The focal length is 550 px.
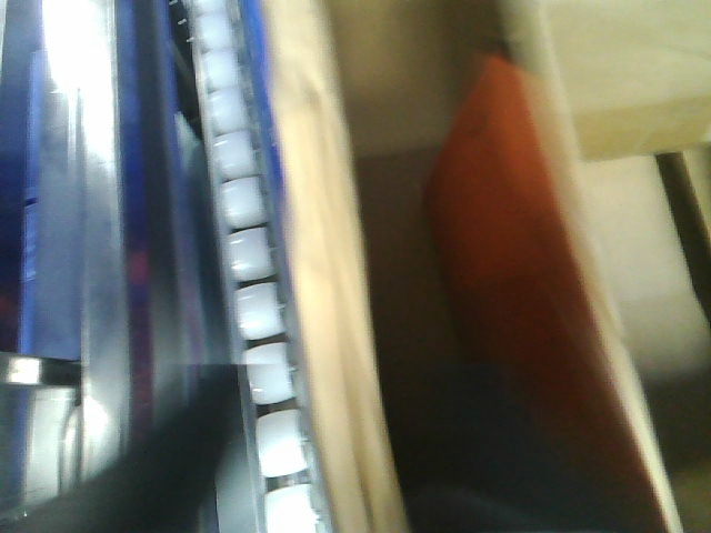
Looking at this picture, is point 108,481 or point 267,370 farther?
point 267,370

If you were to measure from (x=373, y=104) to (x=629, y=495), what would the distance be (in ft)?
0.822

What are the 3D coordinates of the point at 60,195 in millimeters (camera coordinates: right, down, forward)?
(-168, -28, 329)

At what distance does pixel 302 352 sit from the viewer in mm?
99

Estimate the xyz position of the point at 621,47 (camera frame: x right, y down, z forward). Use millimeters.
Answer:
(116, -82, 231)

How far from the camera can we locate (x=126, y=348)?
299 mm

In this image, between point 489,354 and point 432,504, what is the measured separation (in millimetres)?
164

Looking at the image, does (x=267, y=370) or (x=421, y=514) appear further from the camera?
(x=267, y=370)

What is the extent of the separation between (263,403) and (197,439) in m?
0.216

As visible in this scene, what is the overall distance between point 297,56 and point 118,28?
319mm

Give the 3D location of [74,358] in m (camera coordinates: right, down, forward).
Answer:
(-0.142, 0.061, 0.293)

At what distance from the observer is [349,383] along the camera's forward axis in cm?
9.7

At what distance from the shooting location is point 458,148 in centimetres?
23.2

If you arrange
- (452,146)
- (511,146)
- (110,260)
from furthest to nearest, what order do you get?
(110,260) → (452,146) → (511,146)

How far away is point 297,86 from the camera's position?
0.112m

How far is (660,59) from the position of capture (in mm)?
237

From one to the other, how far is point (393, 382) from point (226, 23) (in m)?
0.286

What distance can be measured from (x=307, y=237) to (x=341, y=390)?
1.16 inches

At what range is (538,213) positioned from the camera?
0.507 ft

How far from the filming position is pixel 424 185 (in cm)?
30.9

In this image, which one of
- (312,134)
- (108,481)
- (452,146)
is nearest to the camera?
(108,481)

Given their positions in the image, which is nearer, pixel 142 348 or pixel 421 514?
pixel 421 514

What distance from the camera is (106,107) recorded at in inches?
13.88
